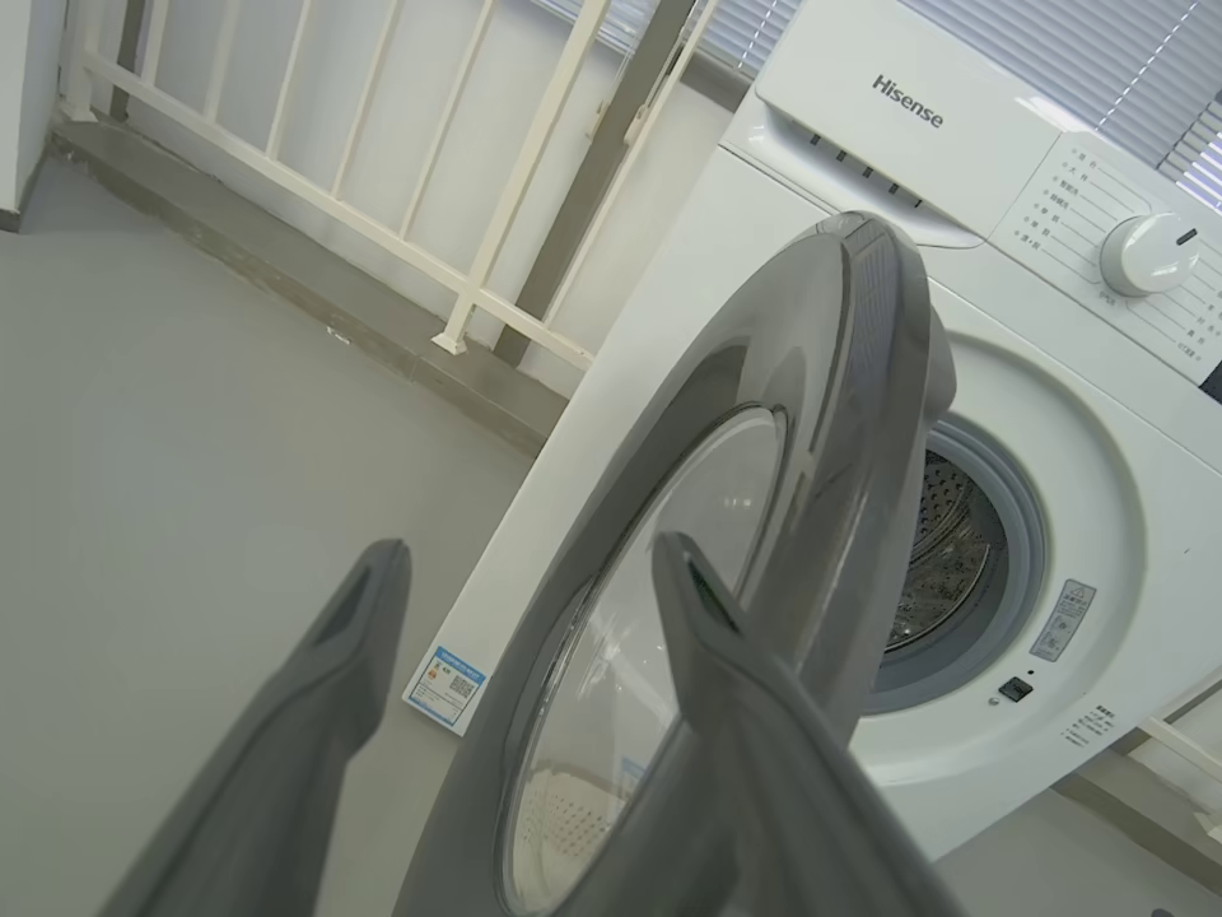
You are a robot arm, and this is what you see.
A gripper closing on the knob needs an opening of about 6 centimeters.
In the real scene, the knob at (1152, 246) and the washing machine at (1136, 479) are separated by 17 centimeters, point to point.
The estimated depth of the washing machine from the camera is 43 centimeters.
